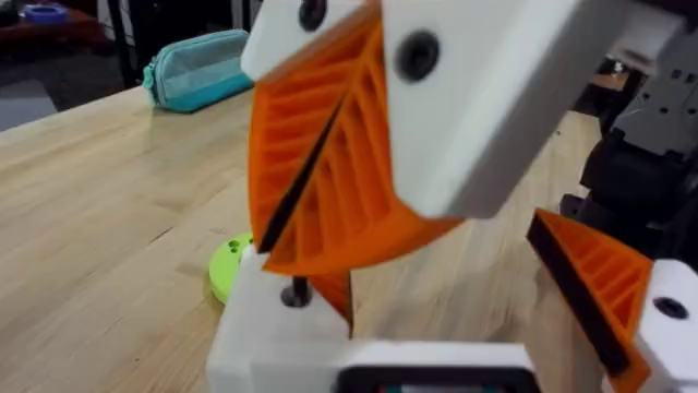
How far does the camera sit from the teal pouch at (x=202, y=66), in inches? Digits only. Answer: 24
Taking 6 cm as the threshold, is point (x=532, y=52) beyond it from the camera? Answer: yes
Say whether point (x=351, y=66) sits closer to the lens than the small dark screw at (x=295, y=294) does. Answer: yes
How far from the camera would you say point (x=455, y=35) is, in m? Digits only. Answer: 0.09
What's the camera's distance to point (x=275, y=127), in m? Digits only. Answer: 0.15
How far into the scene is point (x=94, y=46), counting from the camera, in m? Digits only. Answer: 2.86
